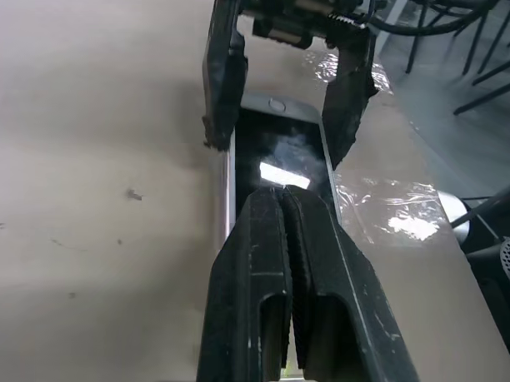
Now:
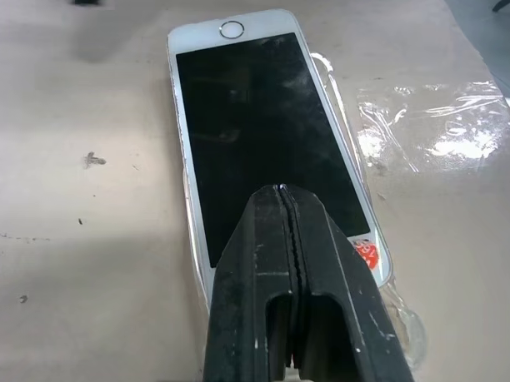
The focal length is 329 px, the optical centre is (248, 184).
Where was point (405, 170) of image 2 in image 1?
[364, 241]
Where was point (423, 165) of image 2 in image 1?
[377, 239]
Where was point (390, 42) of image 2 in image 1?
[363, 142]
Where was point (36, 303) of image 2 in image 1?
[80, 299]
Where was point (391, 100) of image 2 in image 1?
[359, 187]
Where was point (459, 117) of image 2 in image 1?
[406, 208]
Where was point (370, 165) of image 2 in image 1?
hidden
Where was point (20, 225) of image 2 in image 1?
[72, 238]
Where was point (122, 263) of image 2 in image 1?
[149, 278]
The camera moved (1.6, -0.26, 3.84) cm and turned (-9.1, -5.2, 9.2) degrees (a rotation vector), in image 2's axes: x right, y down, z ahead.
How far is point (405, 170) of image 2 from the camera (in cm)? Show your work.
Same point in image 1: (364, 241)
Lens distortion: small
Corrected for the turn = (364, 241) rotated by (9.1, 5.2, -9.2) degrees = (401, 167)
Disparity in x = 401 - 405 = -4 px, too small to triangulate
Depth ≈ 12.2 cm
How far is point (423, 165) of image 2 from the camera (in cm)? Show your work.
Same point in image 1: (377, 239)
Lens distortion: small
Corrected for the turn = (377, 239) rotated by (9.1, 5.2, -9.2) degrees = (415, 163)
Disparity in x = 415 - 423 = -8 px, too small to triangulate
Depth ≈ 12.3 cm
